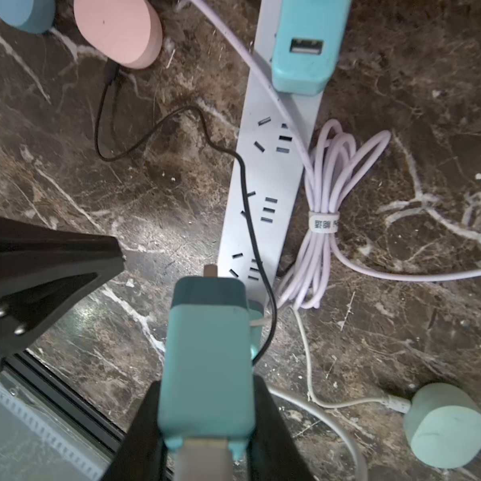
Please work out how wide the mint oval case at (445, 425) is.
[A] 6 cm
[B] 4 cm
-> A
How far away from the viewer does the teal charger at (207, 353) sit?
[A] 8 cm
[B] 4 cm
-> A
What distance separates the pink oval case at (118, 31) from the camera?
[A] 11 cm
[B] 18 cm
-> B
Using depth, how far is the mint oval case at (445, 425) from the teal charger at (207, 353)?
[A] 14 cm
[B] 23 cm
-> B
